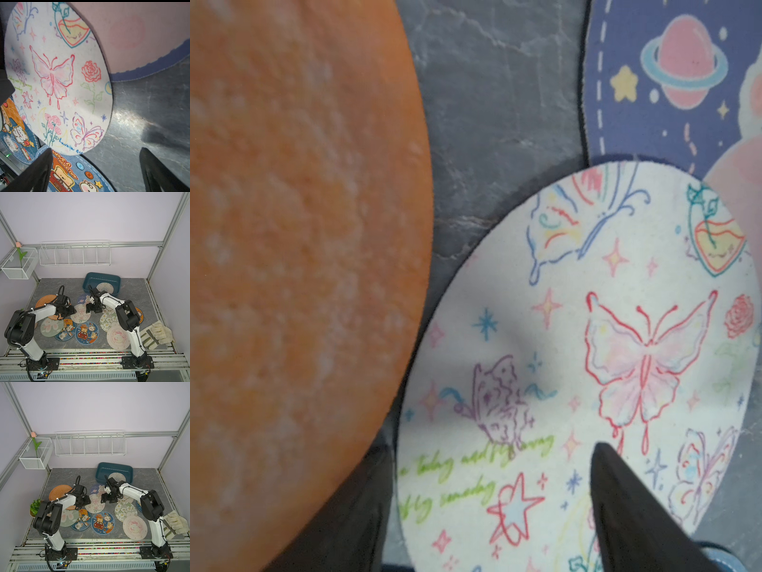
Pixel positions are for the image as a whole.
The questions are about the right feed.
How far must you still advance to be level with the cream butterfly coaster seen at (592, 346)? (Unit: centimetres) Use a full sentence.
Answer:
The remaining forward travel before the fingers are even with the cream butterfly coaster seen at (592, 346) is 3.4 centimetres.
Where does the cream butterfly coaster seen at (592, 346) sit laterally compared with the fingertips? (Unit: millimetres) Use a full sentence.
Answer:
The arm's lateral step to align the jaws with the cream butterfly coaster seen at (592, 346) is 41 millimetres right.
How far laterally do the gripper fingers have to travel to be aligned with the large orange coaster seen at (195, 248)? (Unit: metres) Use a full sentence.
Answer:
The sideways correction needed to align the end effector with the large orange coaster seen at (195, 248) is 0.060 metres left.
